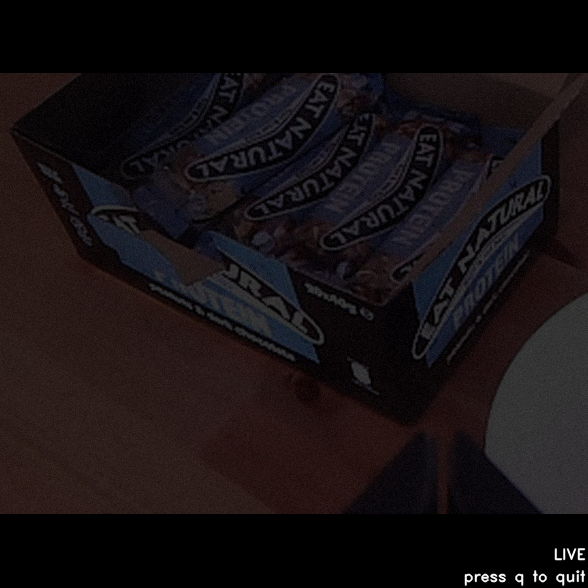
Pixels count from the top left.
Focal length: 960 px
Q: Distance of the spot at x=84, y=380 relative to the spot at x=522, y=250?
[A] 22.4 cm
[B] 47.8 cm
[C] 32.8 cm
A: A
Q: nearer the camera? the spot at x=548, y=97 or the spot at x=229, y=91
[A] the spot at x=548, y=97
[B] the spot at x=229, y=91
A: A
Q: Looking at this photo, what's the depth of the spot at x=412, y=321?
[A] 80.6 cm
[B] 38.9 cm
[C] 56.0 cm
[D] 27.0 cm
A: B
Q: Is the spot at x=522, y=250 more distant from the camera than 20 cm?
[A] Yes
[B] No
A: A
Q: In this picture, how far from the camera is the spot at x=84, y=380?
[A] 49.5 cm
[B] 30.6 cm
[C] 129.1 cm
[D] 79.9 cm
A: A
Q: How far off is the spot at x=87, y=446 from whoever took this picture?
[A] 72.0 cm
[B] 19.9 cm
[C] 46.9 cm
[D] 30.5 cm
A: C
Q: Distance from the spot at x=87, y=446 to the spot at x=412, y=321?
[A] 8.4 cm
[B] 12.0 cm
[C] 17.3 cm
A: C
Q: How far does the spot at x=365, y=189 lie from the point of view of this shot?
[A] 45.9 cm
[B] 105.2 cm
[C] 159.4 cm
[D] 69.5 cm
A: A
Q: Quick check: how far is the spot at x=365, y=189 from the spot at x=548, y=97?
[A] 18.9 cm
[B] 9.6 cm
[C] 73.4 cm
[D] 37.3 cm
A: B
